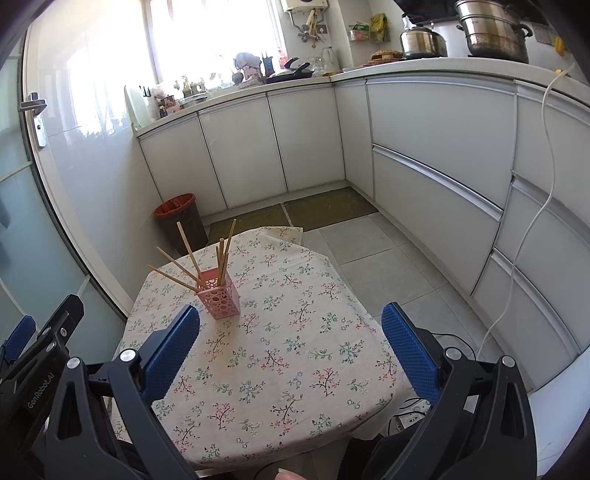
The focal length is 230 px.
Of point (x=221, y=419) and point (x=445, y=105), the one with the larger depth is point (x=445, y=105).
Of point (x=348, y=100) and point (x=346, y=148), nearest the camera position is point (x=348, y=100).
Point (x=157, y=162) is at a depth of forty-five inches.
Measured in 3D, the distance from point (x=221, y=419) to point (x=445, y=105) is thirty-six inches.
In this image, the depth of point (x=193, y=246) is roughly forty-eight inches.
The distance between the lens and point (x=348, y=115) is forty-three inches.
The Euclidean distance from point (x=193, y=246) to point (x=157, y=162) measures twenty-two inches.
